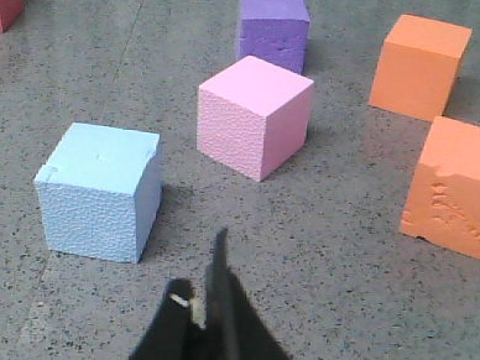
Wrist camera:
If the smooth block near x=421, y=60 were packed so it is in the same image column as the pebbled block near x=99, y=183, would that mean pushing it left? yes
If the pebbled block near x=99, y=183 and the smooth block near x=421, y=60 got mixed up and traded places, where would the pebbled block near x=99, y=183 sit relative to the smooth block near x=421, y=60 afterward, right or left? right
